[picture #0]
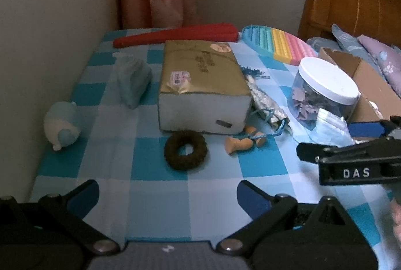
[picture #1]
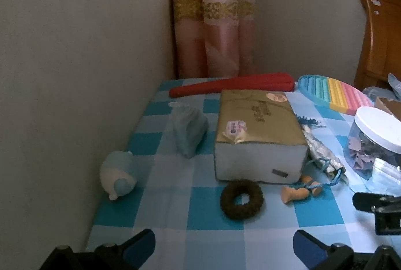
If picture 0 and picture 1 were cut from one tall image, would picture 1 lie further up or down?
up
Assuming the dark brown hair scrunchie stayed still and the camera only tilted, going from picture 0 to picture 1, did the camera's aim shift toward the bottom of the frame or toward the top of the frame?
toward the top of the frame
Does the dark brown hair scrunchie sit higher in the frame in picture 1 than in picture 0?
no
